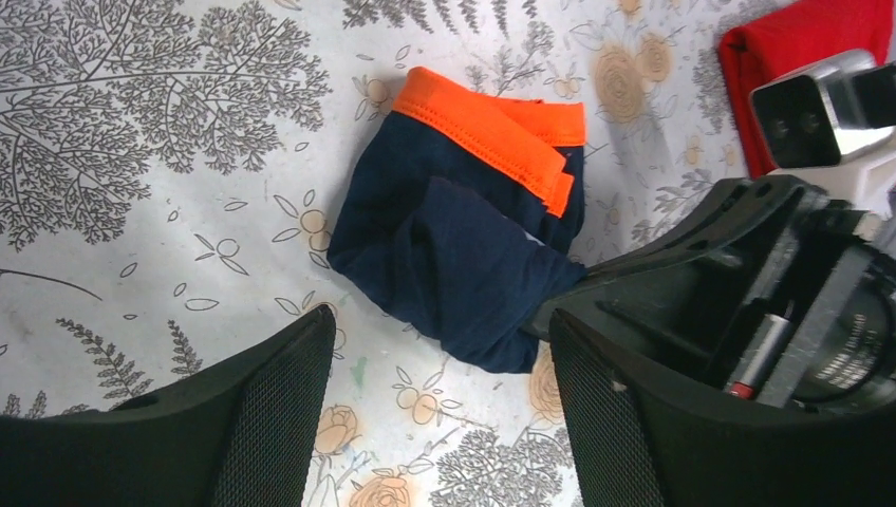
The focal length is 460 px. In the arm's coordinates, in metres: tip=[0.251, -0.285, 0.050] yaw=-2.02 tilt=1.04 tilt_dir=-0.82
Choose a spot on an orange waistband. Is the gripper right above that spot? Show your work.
Orange waistband: pixel (508, 131)
Going straight down, the gripper lands at: (412, 311)
Error right in the picture ≈ 0.034 m
Error up in the picture ≈ 0.070 m
Picture right, in the arm's axes = (cos(yaw), sin(yaw)) = (cos(-2.02), sin(-2.02)) = (-0.434, -0.901)
Picture up, in the arm's axes = (-sin(yaw), cos(yaw)) = (0.901, -0.434)
Move = error right × picture right + error up × picture up = 0.034 × (-0.434, -0.901) + 0.070 × (0.901, -0.434) = (0.048, -0.061) m
Target = tip + move = (0.251, -0.285) + (0.048, -0.061) = (0.299, -0.346) m
Length of the move = √(0.048² + (-0.061)²) = 0.078 m
Lined up (within 0.02 m)? 0.078 ≥ 0.02, so no
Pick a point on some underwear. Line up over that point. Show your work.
Underwear: pixel (468, 174)
Going straight down, the gripper lands at: (412, 311)
Error right in the picture ≈ 0.022 m
Error up in the picture ≈ 0.053 m
Picture right, in the arm's axes = (cos(yaw), sin(yaw)) = (cos(-2.02), sin(-2.02)) = (-0.434, -0.901)
Picture up, in the arm's axes = (-sin(yaw), cos(yaw)) = (0.901, -0.434)
Move = error right × picture right + error up × picture up = 0.022 × (-0.434, -0.901) + 0.053 × (0.901, -0.434) = (0.038, -0.043) m
Target = tip + move = (0.251, -0.285) + (0.038, -0.043) = (0.289, -0.328) m
Length of the move = √(0.038² + (-0.043)²) = 0.057 m
Lined up before moving (within 0.02 m)? 0.057 ≥ 0.02, so no
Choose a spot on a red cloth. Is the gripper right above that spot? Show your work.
Red cloth: pixel (816, 29)
Going straight down, the gripper lands at: (412, 311)
Error right in the picture ≈ 0.319 m
Error up in the picture ≈ 0.196 m
Picture right, in the arm's axes = (cos(yaw), sin(yaw)) = (cos(-2.02), sin(-2.02)) = (-0.434, -0.901)
Picture up, in the arm's axes = (-sin(yaw), cos(yaw)) = (0.901, -0.434)
Move = error right × picture right + error up × picture up = 0.319 × (-0.434, -0.901) + 0.196 × (0.901, -0.434) = (0.038, -0.372) m
Target = tip + move = (0.251, -0.285) + (0.038, -0.372) = (0.289, -0.657) m
Length of the move = √(0.038² + (-0.372)²) = 0.374 m
Lined up (within 0.02 m)? 0.374 ≥ 0.02, so no
